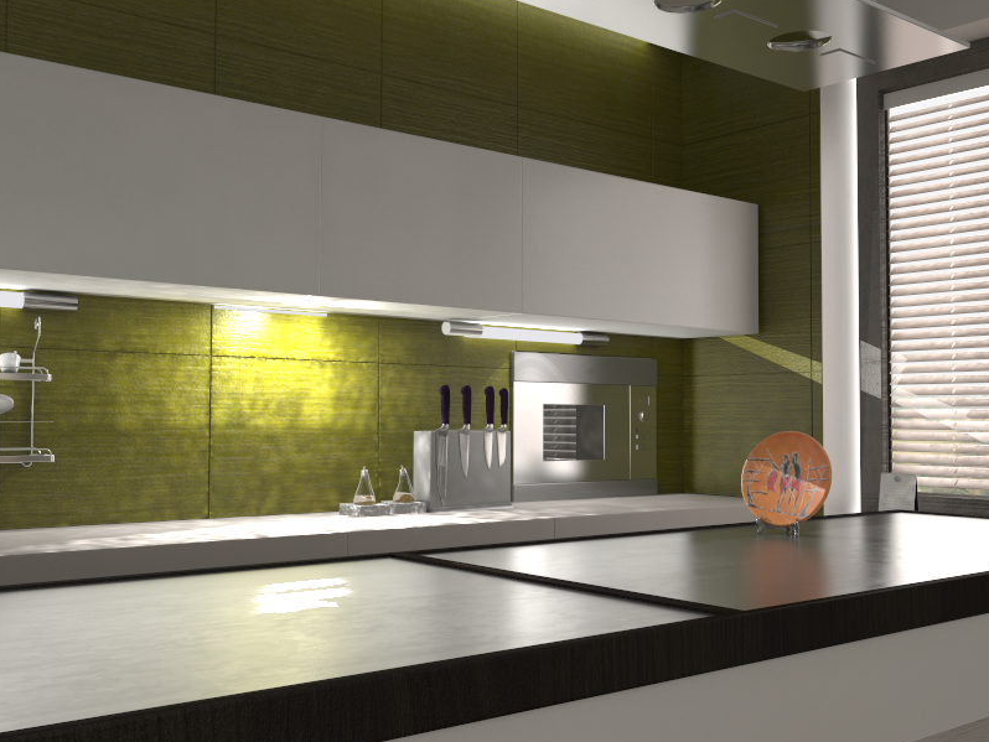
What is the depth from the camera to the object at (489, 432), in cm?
315.4
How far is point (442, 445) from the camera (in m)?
3.043
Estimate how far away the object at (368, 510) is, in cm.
292.4
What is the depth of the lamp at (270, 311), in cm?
290.4
